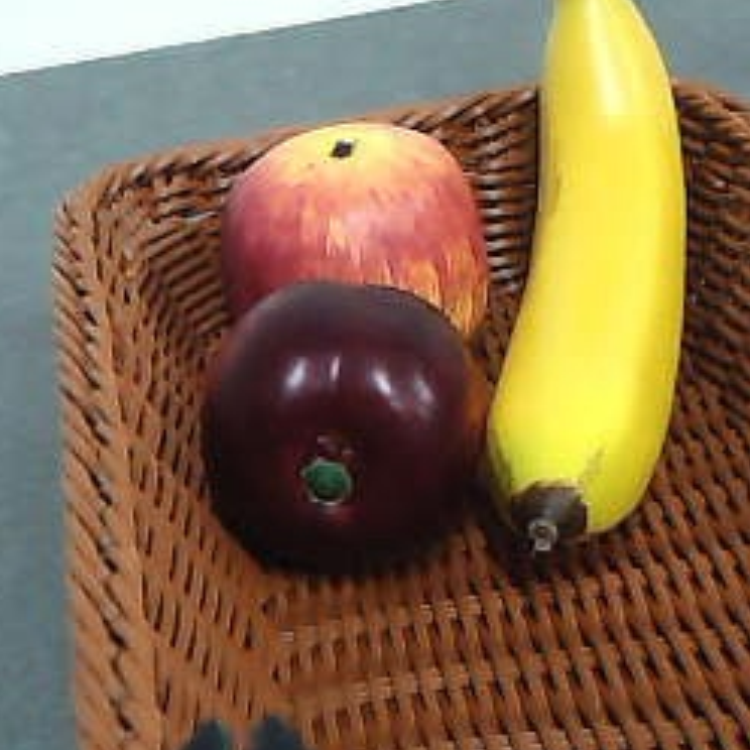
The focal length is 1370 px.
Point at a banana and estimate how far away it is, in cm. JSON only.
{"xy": [597, 234], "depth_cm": 33.9}
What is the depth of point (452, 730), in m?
0.272
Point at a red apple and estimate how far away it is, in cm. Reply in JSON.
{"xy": [355, 222], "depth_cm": 33.5}
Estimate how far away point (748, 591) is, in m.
0.294
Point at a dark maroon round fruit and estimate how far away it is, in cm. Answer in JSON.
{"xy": [343, 418], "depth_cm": 28.6}
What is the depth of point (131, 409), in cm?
30.2
